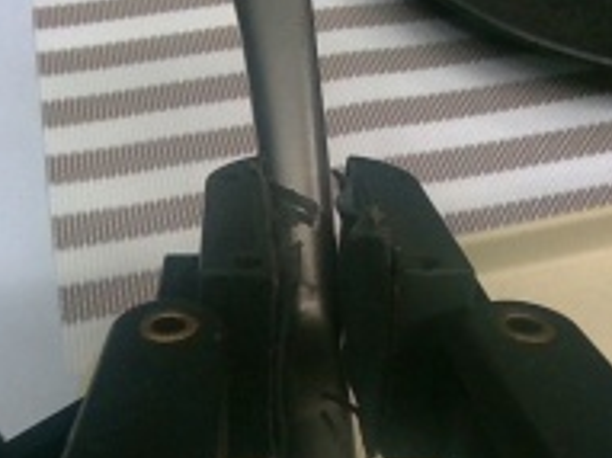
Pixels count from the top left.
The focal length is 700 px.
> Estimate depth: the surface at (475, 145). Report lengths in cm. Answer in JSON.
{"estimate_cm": 22.5}
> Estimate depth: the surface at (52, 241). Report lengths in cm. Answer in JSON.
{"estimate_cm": 19.4}
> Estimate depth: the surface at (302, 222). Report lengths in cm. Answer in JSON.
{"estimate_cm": 9.8}
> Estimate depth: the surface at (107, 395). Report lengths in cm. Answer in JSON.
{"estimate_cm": 6.2}
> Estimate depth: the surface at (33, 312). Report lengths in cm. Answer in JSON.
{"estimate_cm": 18.4}
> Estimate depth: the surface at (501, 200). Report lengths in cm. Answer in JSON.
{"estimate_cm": 21.6}
